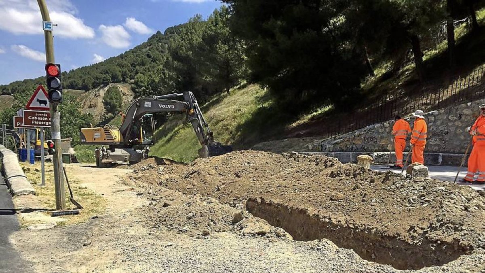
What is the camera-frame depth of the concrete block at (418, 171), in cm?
791.0
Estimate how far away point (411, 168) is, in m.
8.180
